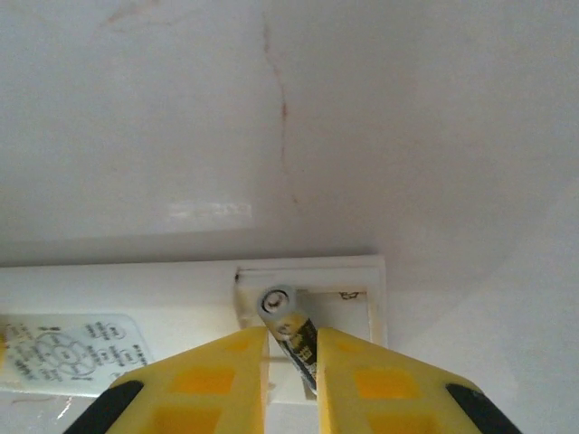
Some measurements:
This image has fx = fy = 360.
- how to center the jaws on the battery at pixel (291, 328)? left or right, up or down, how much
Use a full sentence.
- Lining up the fingers on the battery at pixel (291, 328) means moving them 0.0 centimeters left and 0.7 centimeters up.
